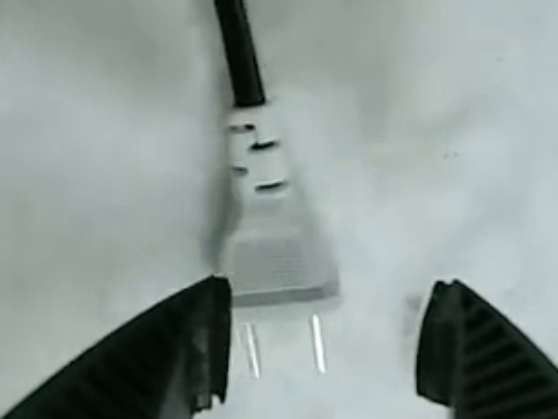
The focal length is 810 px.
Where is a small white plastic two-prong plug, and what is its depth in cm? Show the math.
Position in the image: (278, 263)
Edges: (220, 254), (320, 229)
Apparent size = √((320 - 220)² + (254 - 229)²) = 103 px
True size ≈ 2.0 cm
Distance = focal length · true size / apparent size = 810 · 2.0 / 103 = 15.7 cm
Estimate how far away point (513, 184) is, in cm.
15.1
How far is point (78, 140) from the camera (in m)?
0.148
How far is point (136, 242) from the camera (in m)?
0.157
